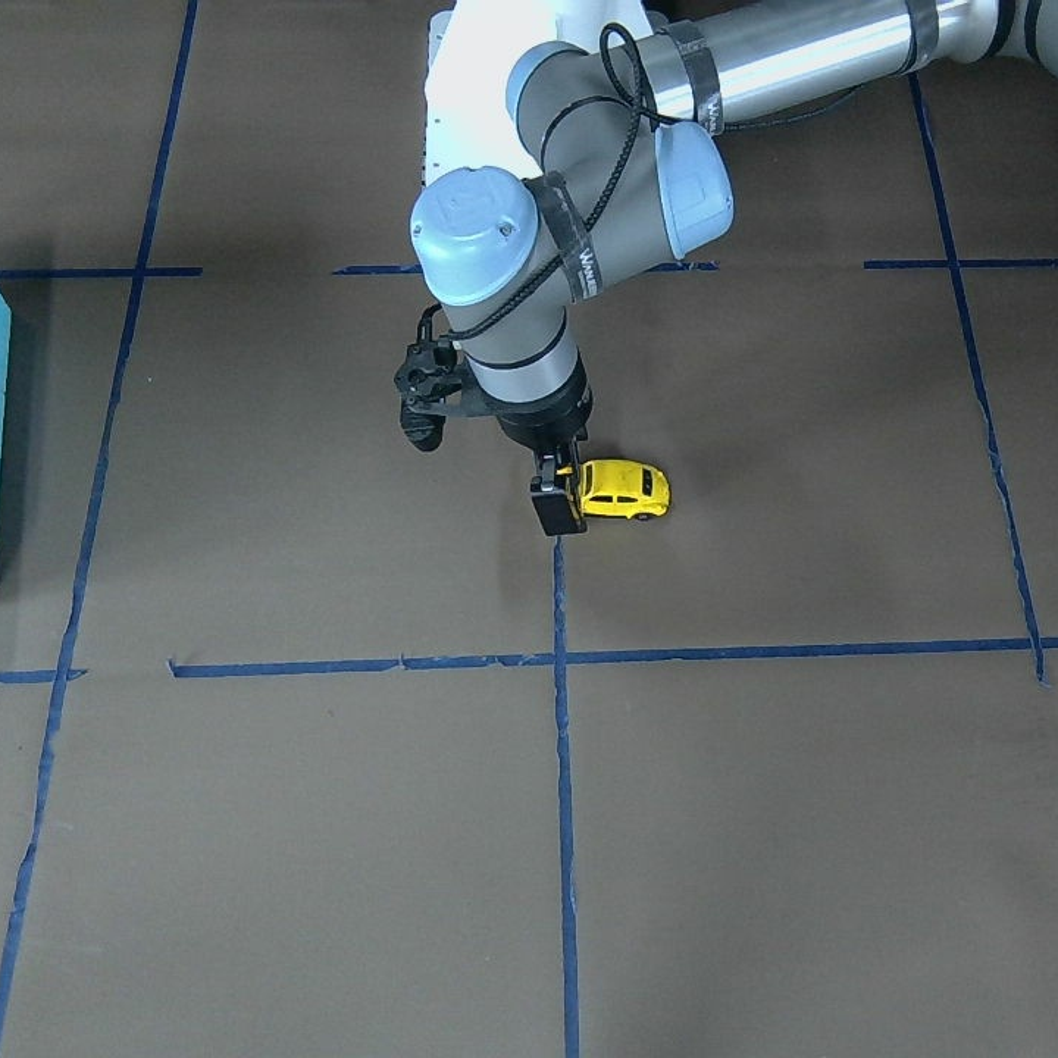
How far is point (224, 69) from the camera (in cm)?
107.6
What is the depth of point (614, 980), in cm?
73.4
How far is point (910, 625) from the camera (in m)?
0.855
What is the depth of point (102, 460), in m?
0.886
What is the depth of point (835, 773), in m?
0.805
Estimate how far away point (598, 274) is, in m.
0.630
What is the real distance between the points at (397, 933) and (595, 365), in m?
0.517
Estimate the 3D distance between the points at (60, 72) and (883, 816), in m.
1.102
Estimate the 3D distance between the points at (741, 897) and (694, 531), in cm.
30.2
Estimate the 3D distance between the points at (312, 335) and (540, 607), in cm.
34.9
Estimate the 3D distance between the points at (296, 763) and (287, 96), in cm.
71.0
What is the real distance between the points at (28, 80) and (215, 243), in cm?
31.0
